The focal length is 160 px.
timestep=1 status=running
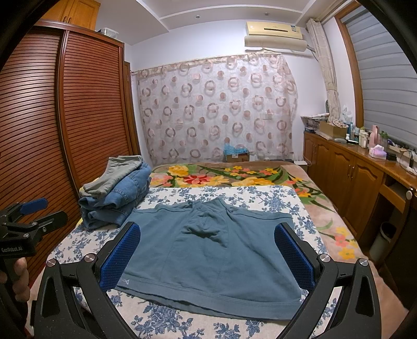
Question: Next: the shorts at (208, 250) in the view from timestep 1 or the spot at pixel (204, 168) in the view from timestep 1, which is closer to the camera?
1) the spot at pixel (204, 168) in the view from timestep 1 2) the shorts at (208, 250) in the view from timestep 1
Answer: 2) the shorts at (208, 250) in the view from timestep 1

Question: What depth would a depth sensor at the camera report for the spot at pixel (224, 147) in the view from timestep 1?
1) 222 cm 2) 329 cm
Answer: 1) 222 cm

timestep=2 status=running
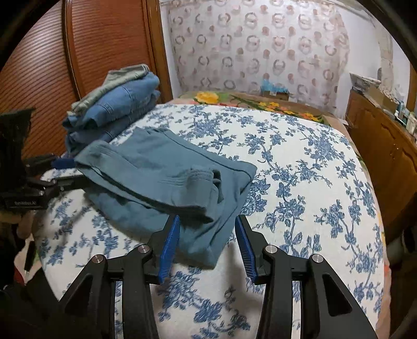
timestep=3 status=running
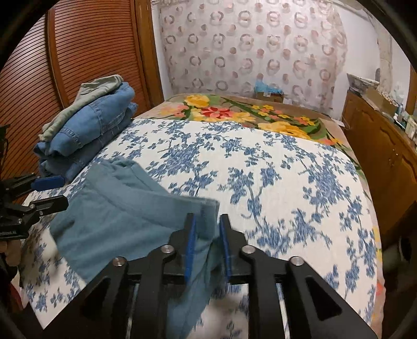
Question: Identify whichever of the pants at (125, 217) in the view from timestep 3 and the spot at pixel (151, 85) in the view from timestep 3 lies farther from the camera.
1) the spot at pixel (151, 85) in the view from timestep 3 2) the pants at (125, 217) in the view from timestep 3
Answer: 1) the spot at pixel (151, 85) in the view from timestep 3

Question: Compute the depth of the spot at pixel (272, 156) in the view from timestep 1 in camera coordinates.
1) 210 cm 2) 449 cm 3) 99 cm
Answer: 1) 210 cm

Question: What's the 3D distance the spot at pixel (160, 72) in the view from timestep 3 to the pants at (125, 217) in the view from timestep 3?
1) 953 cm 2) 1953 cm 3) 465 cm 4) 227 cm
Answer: 4) 227 cm

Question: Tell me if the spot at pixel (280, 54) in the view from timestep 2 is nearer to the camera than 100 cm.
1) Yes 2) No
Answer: 2) No

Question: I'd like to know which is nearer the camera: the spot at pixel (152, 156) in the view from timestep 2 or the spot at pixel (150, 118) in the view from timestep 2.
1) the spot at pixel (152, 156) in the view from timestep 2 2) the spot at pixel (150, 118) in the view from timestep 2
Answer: 1) the spot at pixel (152, 156) in the view from timestep 2

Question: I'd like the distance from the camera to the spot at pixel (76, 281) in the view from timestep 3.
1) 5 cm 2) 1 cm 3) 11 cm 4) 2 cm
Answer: 3) 11 cm

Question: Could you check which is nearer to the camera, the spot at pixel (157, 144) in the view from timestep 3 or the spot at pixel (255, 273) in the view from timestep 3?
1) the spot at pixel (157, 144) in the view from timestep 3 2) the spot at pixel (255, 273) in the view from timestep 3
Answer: 2) the spot at pixel (255, 273) in the view from timestep 3

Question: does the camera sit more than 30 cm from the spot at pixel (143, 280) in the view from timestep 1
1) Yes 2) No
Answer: 2) No

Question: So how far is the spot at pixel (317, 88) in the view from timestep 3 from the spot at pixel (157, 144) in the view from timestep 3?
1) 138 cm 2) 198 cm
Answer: 2) 198 cm

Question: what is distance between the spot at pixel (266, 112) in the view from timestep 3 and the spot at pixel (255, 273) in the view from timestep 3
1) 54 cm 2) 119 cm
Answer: 2) 119 cm

